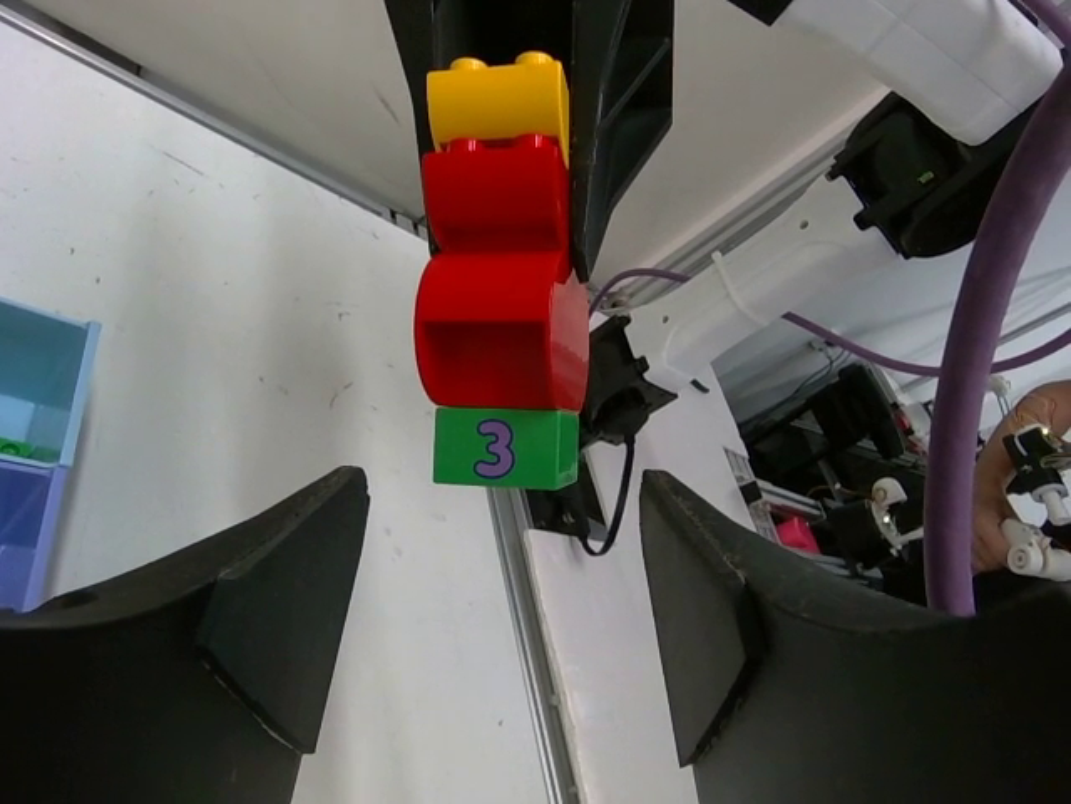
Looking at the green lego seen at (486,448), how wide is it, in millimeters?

18 mm.

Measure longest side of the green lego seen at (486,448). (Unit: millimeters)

35 mm.

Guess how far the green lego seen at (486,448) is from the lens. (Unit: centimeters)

15.7 cm.

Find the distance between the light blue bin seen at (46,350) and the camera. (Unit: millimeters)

299 mm.

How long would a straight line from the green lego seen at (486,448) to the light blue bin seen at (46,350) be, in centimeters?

25.6 cm.

